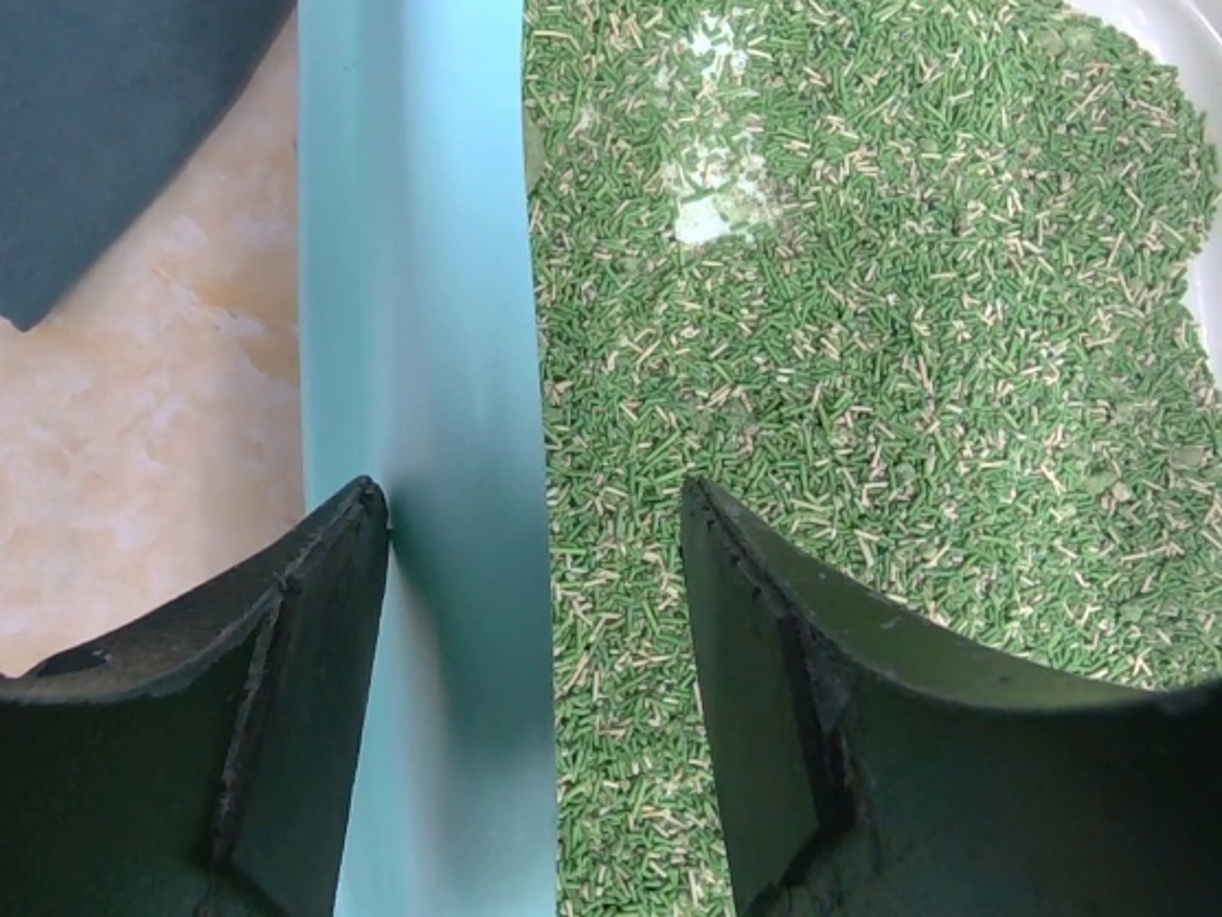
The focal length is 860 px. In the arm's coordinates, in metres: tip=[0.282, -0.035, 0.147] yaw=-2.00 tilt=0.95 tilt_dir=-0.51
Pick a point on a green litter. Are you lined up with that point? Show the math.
Green litter: pixel (874, 205)
Going straight down, the gripper lands at: (536, 502)
Gap right in the picture ≈ 0.125 m
Gap up in the picture ≈ 0.091 m
Picture right, in the arm's axes = (cos(yaw), sin(yaw)) = (cos(-2.00), sin(-2.00)) = (-0.416, -0.909)
Picture up, in the arm's axes = (-sin(yaw), cos(yaw)) = (0.909, -0.416)
Move = gap right * picture right + gap up * picture up = 0.125 * (-0.416, -0.909) + 0.091 * (0.909, -0.416) = (0.031, -0.151) m
Target = tip + move = (0.282, -0.035) + (0.031, -0.151) = (0.313, -0.186) m
Length of the move = sqrt(0.031^2 + (-0.151)^2) = 0.154 m
Lined up (within 0.02 m)? 0.154 >= 0.02, so no
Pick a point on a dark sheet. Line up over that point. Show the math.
Dark sheet: pixel (40, 34)
Going straight down, the gripper lands at: (536, 502)
Gap right in the picture ≈ -0.130 m
Gap up in the picture ≈ 0.125 m
Picture right, in the arm's axes = (cos(yaw), sin(yaw)) = (cos(-2.00), sin(-2.00)) = (-0.416, -0.909)
Picture up, in the arm's axes = (-sin(yaw), cos(yaw)) = (0.909, -0.416)
Move = gap right * picture right + gap up * picture up = -0.130 * (-0.416, -0.909) + 0.125 * (0.909, -0.416) = (0.168, 0.066) m
Target = tip + move = (0.282, -0.035) + (0.168, 0.066) = (0.450, 0.031) m
Length of the move = sqrt(0.168^2 + 0.066^2) = 0.180 m
Lined up to begin with (within 0.02 m)? 0.180 >= 0.02, so no
